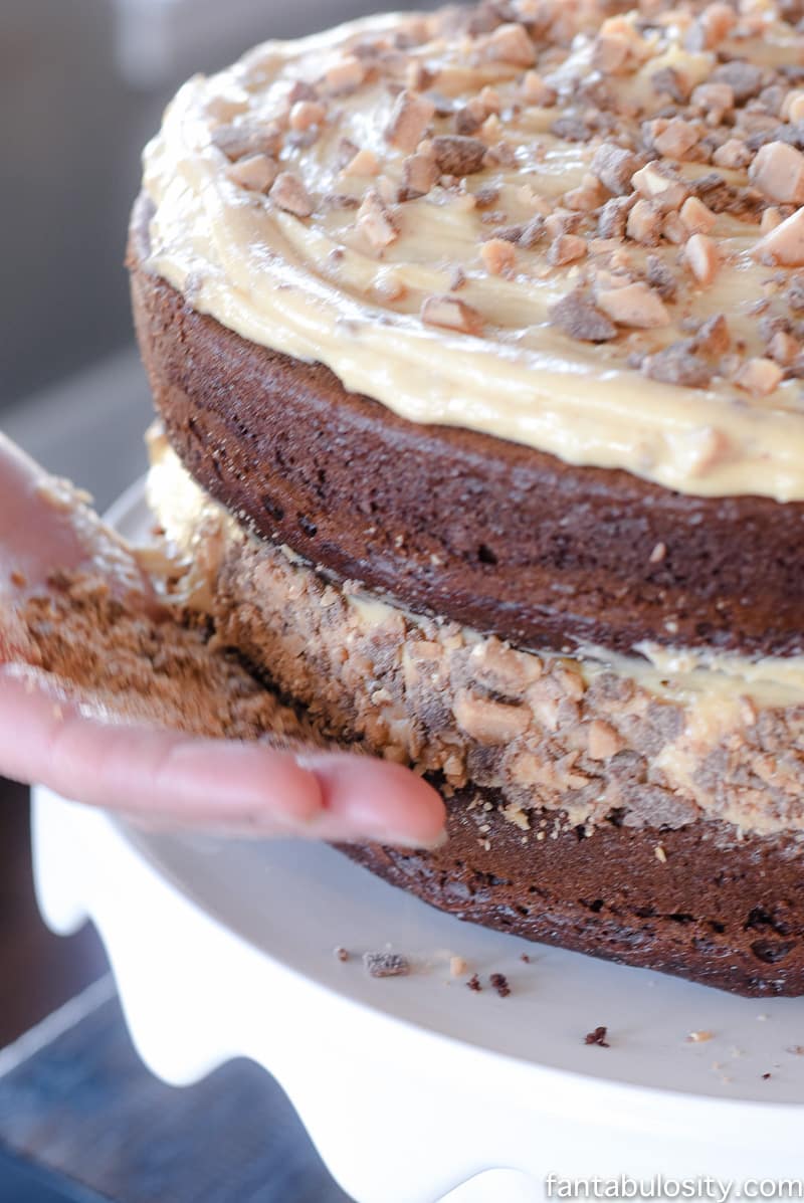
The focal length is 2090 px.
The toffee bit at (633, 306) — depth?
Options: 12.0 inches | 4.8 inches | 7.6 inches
12.0 inches
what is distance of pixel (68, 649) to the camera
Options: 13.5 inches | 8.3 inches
13.5 inches
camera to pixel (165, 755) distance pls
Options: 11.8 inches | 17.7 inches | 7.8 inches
11.8 inches
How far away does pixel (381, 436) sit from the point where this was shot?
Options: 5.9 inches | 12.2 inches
12.2 inches
